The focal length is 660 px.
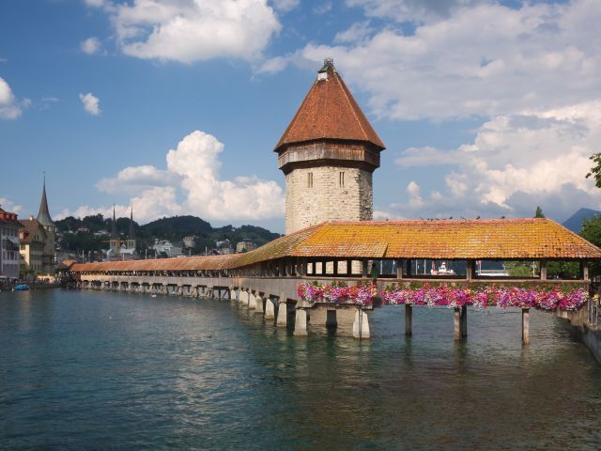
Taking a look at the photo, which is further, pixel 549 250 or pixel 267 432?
pixel 549 250

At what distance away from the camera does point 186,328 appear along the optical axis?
119ft

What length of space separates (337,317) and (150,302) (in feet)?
91.4

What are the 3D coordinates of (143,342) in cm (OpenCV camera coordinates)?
(-722, 537, 3011)

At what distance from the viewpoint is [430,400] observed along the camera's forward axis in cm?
1708

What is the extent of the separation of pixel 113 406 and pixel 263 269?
2452 cm

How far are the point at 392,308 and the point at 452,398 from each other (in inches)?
1386

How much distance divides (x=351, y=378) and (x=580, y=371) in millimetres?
7541

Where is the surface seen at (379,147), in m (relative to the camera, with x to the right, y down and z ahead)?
(6.74, -6.66, 55.72)

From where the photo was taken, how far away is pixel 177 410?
1670 centimetres

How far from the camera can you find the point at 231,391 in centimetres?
1873

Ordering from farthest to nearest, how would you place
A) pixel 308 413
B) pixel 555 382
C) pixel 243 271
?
pixel 243 271 > pixel 555 382 > pixel 308 413

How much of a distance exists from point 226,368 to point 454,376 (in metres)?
7.61

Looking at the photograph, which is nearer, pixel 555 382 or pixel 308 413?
pixel 308 413

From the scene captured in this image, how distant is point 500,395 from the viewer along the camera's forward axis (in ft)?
58.1

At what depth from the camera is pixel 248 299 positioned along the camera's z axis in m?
50.9

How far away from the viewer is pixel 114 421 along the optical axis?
1562 centimetres

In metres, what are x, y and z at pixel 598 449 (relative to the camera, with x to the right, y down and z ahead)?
(6.00, 4.51, 13.20)

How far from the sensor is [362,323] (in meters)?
27.8

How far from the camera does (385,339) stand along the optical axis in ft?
95.2

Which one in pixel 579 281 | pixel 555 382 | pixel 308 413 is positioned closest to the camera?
pixel 308 413

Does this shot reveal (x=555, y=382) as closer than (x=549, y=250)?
Yes

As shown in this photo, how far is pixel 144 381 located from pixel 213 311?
2848 cm
